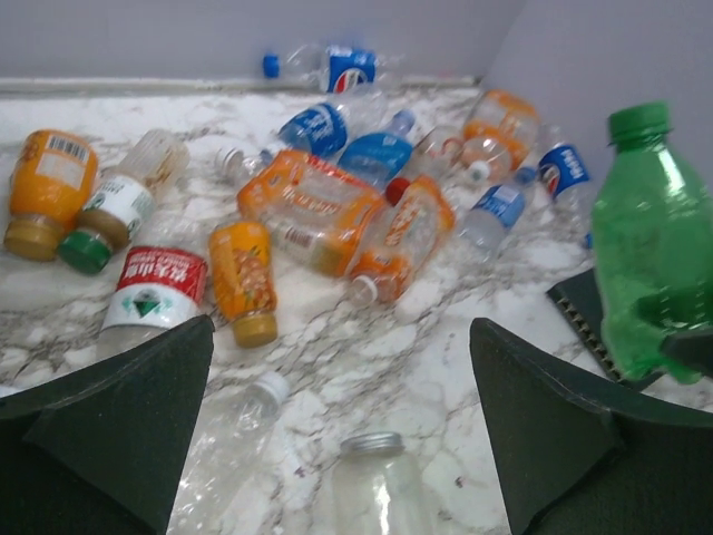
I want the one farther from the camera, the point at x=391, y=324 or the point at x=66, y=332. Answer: the point at x=391, y=324
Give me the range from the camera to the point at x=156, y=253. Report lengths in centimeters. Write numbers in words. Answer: thirty-eight centimetres
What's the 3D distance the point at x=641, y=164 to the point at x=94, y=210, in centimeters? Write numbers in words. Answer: forty-three centimetres
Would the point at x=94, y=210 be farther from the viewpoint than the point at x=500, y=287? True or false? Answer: false
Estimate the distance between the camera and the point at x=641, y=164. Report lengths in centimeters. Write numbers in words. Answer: twenty-five centimetres
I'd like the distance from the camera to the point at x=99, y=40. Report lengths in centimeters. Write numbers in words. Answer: fifty-three centimetres
